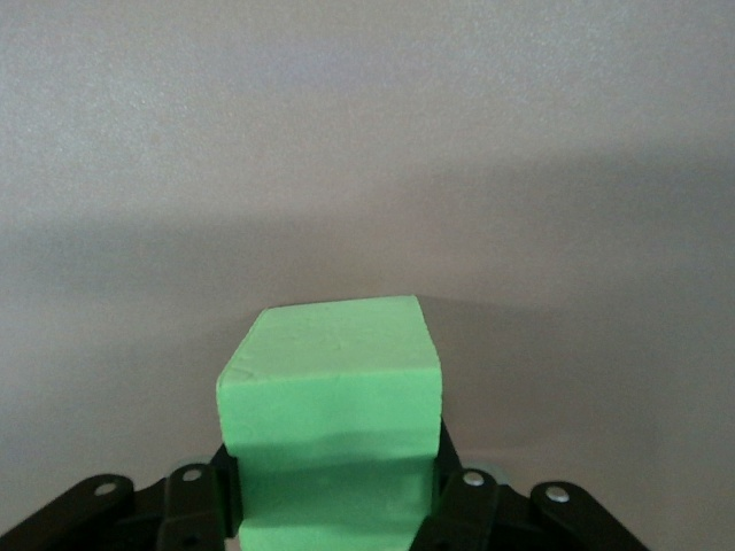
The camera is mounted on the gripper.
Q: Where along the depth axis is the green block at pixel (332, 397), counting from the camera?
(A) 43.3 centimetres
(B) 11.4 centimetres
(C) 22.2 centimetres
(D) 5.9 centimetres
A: B
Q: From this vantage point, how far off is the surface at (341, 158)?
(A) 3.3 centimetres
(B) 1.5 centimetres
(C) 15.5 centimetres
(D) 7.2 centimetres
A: C
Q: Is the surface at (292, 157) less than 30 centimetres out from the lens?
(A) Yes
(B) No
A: A
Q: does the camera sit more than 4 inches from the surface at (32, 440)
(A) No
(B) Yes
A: B
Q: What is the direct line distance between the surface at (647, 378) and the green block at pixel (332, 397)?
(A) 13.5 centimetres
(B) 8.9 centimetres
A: A
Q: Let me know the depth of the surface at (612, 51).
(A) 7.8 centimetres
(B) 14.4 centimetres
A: B
